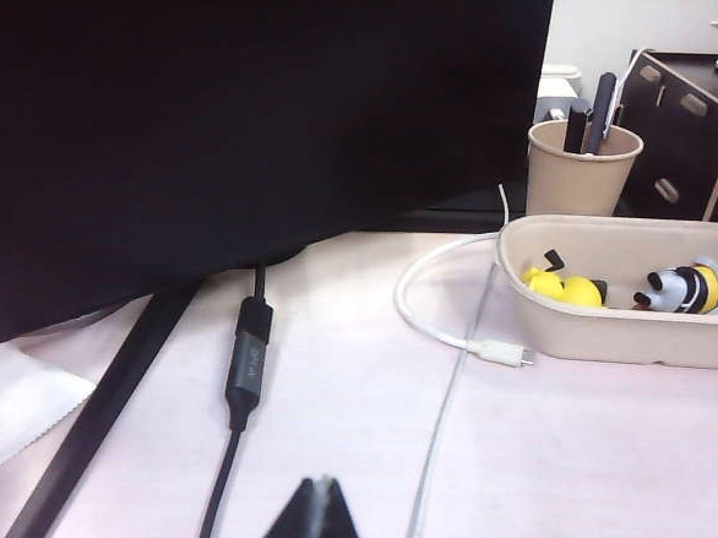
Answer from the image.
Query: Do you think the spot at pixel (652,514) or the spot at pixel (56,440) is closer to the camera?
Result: The spot at pixel (652,514)
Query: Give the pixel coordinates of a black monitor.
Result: (256,113)
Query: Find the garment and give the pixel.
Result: Not in frame
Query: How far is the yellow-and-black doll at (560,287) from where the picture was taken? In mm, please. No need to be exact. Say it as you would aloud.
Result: Three hundred forty-one millimetres
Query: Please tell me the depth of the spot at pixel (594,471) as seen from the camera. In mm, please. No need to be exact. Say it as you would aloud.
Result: Two hundred sixty-two millimetres
